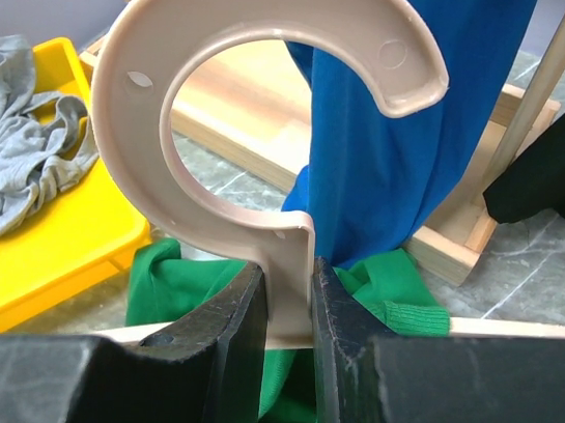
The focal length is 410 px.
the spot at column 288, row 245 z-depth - 11.8 cm
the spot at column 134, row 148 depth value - 9.5 cm
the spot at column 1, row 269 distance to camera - 46.8 cm
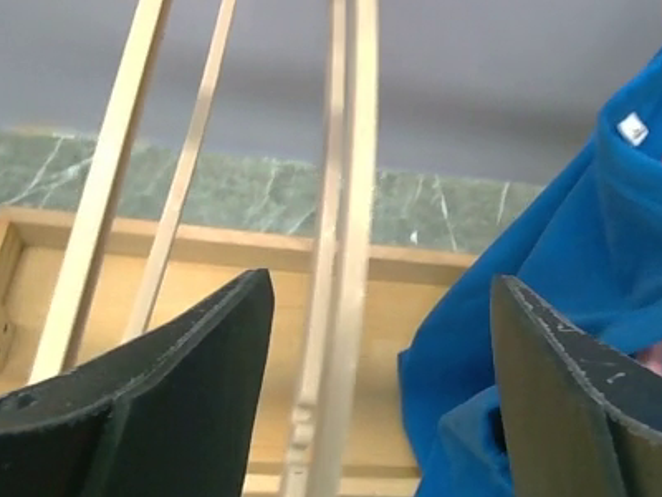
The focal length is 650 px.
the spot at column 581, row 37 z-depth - 60.3 cm
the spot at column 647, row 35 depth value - 59.7 cm
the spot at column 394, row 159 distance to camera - 76.9 cm
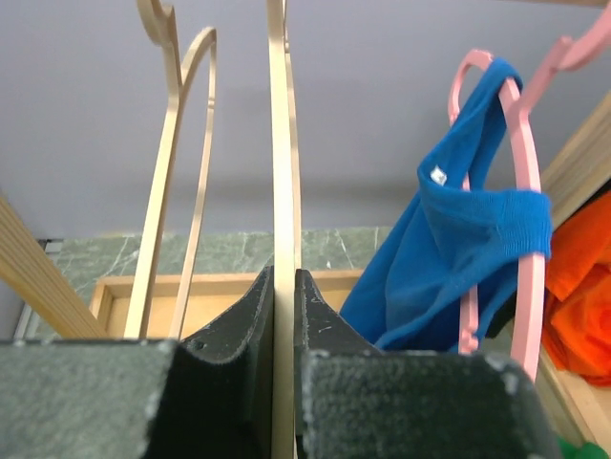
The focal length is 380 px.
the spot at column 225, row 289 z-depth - 65.5 cm
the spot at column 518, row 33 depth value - 53.4 cm
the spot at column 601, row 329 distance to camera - 66.1 cm
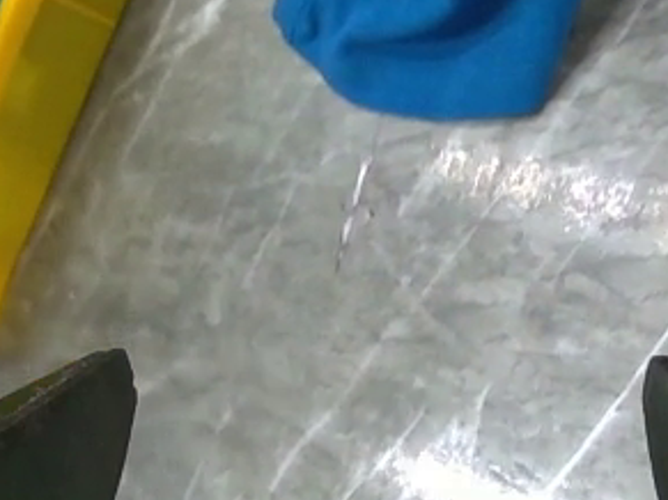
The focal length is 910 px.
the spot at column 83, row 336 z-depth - 43.2 cm
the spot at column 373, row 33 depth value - 33.1 cm
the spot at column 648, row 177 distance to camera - 27.6 cm
